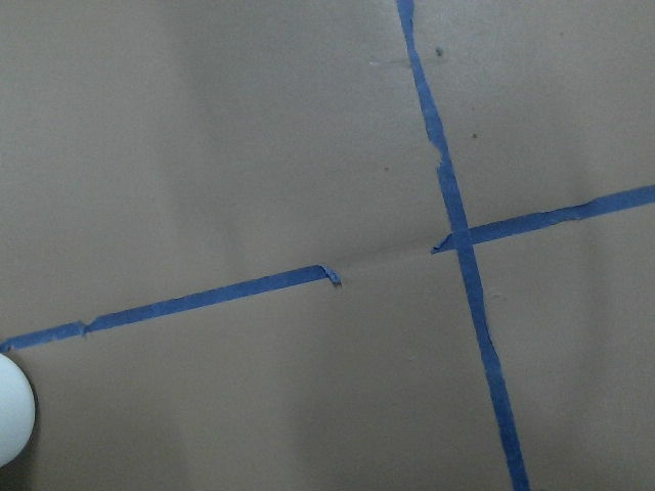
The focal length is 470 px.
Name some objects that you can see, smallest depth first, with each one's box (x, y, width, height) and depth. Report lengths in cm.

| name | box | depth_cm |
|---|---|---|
| blue tape strip | [432, 185, 223, 69] | 26.5 |
| blue tape strip | [397, 0, 133, 491] | 28.8 |
| blue tape strip | [0, 265, 341, 88] | 30.5 |
| white round object | [0, 355, 36, 111] | 32.9 |

